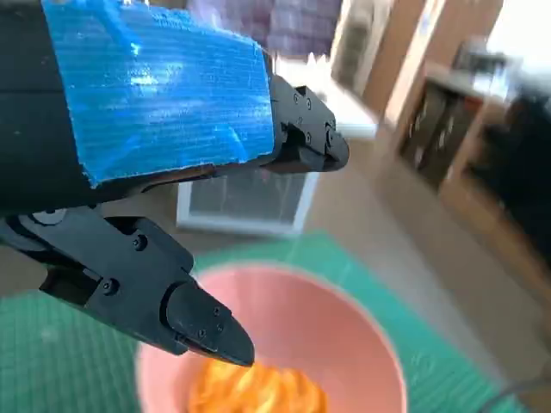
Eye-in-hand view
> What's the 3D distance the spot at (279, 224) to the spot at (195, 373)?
1.325 metres
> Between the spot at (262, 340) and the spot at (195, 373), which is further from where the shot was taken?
the spot at (262, 340)
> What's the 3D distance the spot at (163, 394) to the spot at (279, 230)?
1.372 metres
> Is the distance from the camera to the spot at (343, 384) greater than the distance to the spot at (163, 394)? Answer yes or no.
yes
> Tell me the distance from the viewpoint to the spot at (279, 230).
1.594 metres
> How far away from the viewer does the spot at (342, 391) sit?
0.286 metres
